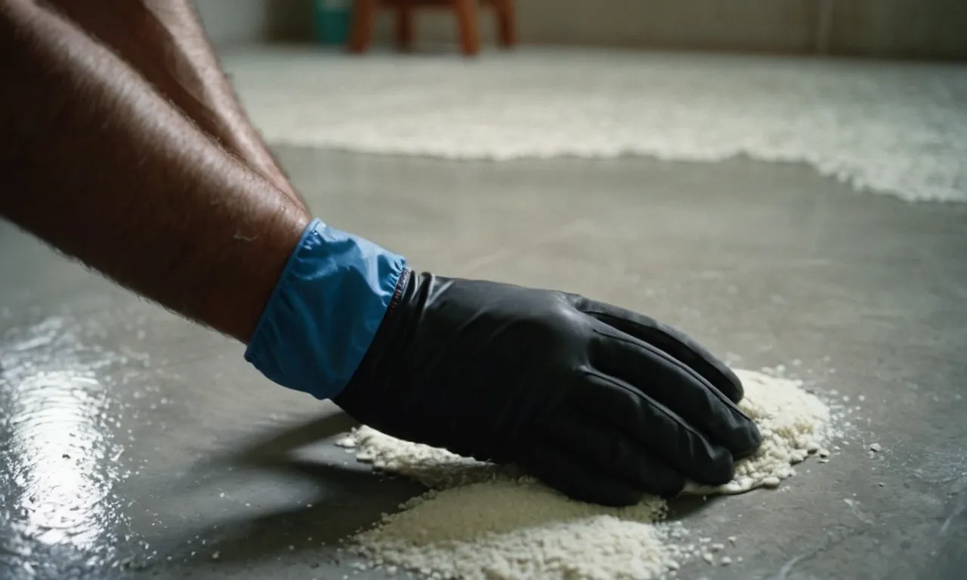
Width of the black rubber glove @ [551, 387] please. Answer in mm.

88mm.

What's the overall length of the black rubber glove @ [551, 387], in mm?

192mm.

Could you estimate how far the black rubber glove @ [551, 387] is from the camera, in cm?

63.2cm.

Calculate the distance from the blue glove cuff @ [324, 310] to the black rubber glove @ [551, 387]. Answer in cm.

11.3cm.

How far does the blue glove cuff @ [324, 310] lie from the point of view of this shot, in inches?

24.7in.

